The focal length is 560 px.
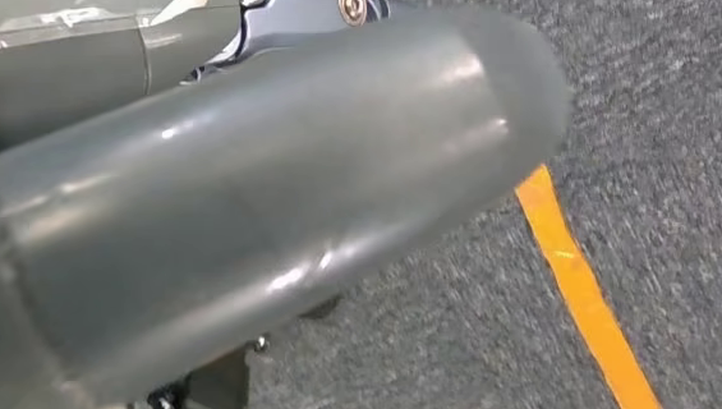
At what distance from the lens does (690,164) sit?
557 mm

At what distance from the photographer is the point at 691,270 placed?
0.582 meters

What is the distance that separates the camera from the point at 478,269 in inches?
23.98

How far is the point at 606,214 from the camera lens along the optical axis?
1.905 ft

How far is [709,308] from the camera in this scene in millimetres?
586

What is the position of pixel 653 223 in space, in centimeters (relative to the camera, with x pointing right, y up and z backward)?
(29.4, -1.9, -57.7)

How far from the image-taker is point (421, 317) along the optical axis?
0.636 metres

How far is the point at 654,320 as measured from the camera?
0.600 m

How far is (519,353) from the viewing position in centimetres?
62.8

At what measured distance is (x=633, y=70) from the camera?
54.1 cm

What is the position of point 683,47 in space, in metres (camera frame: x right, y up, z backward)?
(0.298, 0.146, -0.530)
